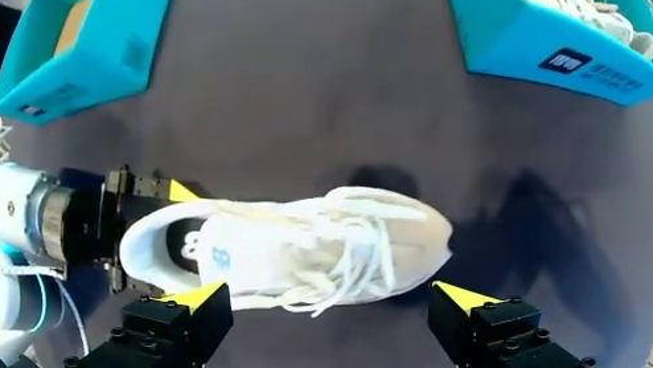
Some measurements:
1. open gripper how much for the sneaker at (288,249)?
Just about 7.9 centimetres.
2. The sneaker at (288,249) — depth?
About 19.4 centimetres from the camera.
